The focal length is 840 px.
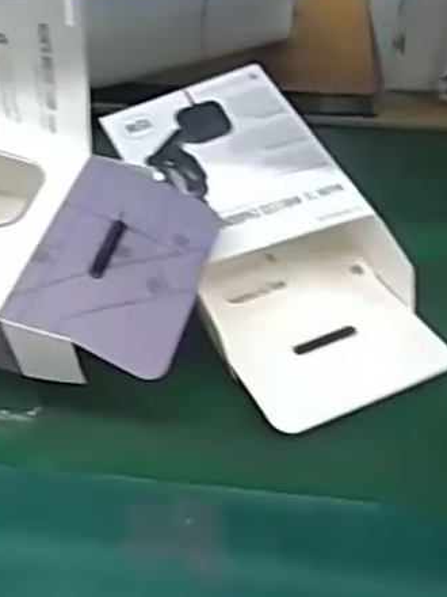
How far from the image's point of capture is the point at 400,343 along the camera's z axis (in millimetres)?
646

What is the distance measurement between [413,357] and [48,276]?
0.285 m

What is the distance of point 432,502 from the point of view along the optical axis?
581 millimetres

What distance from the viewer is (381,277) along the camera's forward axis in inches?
27.86

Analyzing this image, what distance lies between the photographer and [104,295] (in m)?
0.509

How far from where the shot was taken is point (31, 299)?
489 millimetres

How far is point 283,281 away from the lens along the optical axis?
70.3 cm

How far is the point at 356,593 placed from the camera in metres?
0.566

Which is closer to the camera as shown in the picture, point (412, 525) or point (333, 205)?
point (412, 525)

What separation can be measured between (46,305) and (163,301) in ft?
0.240

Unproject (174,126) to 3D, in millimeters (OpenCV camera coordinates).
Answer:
(-41, -145, 696)

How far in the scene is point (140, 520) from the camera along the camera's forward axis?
0.589 m

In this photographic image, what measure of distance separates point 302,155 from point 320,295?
0.372 feet

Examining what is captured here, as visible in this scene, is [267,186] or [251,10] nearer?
[267,186]

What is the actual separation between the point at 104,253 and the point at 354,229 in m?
0.279

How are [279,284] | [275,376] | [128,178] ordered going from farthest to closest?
[279,284], [275,376], [128,178]

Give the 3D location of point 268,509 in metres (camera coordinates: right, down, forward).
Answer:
(0.029, 0.140, 0.584)

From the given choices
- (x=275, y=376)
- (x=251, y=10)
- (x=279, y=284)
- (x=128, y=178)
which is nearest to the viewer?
(x=128, y=178)

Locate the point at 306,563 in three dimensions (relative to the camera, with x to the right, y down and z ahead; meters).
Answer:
(0.053, 0.171, 0.575)

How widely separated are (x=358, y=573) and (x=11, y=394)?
0.880ft

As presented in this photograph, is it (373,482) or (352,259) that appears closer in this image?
(373,482)

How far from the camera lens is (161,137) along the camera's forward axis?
68.7cm

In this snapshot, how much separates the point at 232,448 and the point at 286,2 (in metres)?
0.499
